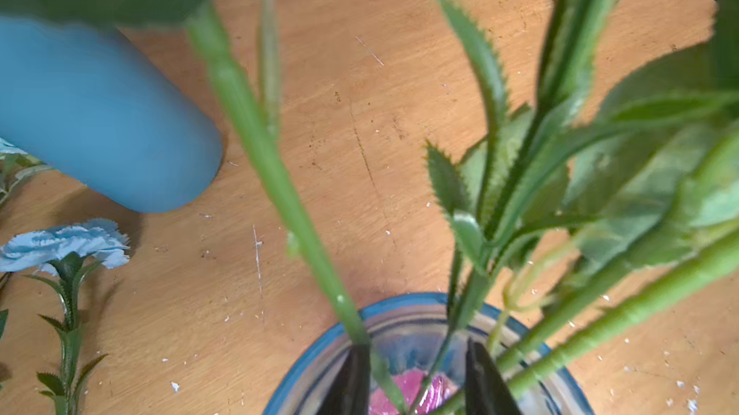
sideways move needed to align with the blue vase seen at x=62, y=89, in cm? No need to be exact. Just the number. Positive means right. -19
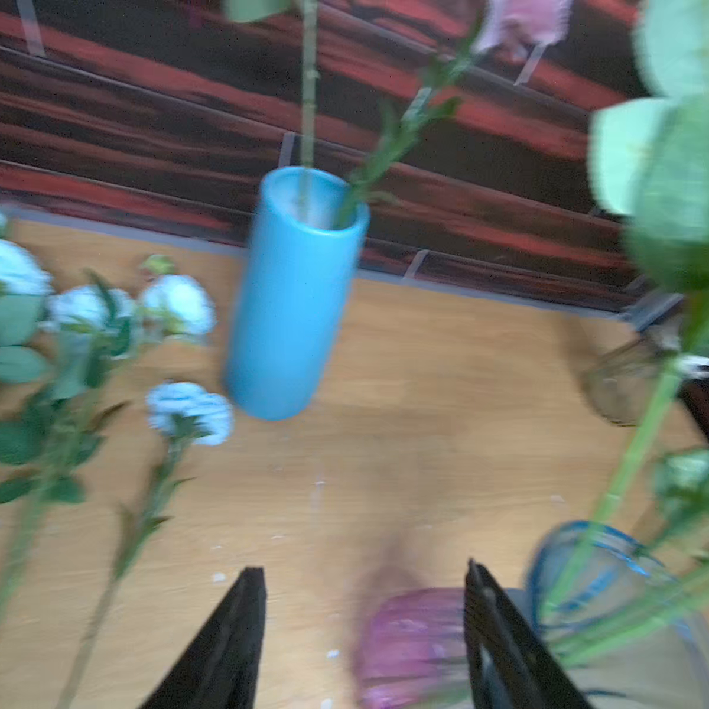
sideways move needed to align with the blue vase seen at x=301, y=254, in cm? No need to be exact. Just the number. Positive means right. -4
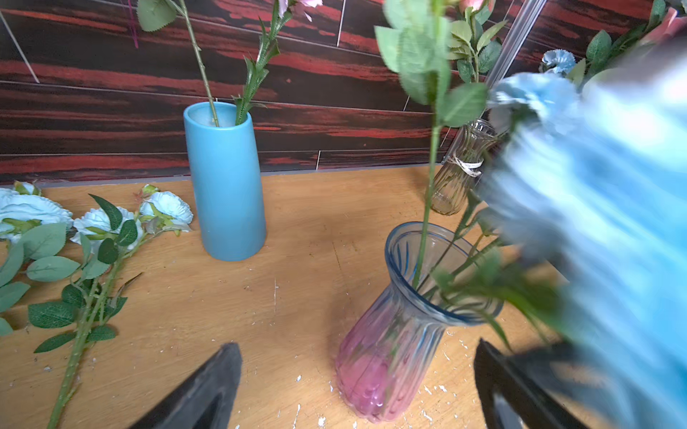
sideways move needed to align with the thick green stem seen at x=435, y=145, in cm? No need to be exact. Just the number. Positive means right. 7
